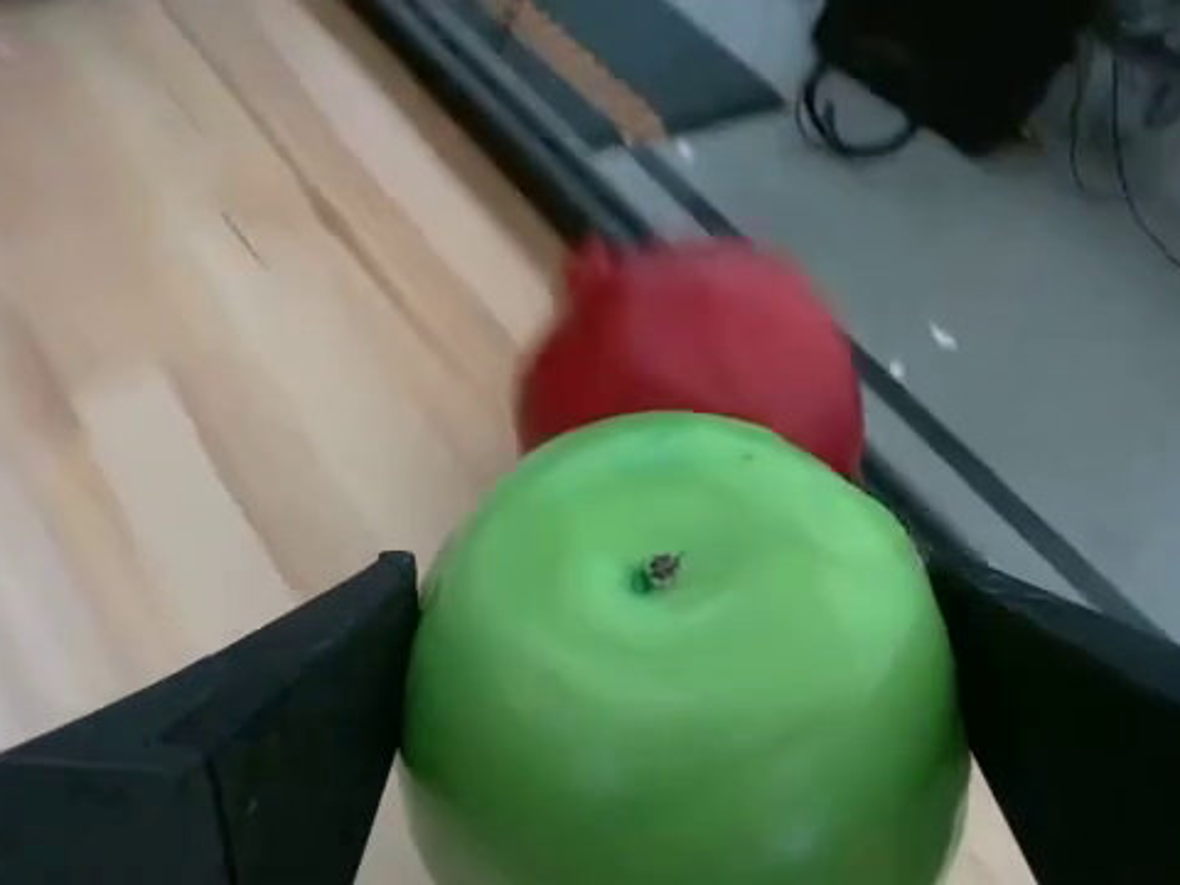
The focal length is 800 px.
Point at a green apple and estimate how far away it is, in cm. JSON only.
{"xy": [682, 652], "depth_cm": 7.9}
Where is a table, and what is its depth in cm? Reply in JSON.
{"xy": [50, 369], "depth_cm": 20.7}
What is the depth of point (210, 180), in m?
0.26
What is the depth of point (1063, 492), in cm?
149.9
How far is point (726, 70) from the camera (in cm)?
214.6
